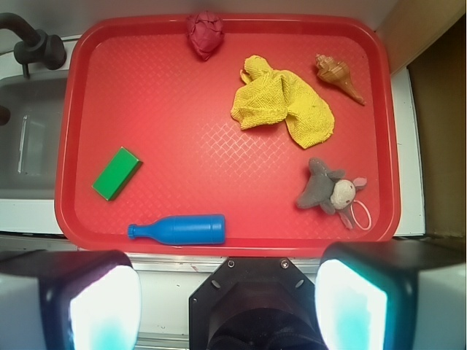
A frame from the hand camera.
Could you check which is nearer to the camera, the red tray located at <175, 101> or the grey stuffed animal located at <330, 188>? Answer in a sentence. Out of the red tray located at <175, 101> and the grey stuffed animal located at <330, 188>, closest to the camera is the grey stuffed animal.
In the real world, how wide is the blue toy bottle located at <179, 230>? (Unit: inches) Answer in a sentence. The estimated width of the blue toy bottle located at <179, 230> is 1.2 inches.
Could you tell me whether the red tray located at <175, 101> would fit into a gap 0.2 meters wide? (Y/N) N.
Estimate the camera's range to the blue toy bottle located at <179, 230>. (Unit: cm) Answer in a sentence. The depth of the blue toy bottle located at <179, 230> is 26.9 centimeters.
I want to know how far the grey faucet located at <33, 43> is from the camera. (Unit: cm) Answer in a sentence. The distance from the camera to the grey faucet located at <33, 43> is 29.2 centimeters.
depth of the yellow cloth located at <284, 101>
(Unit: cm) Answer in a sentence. The yellow cloth located at <284, 101> appears at a camera distance of 26.9 centimeters.
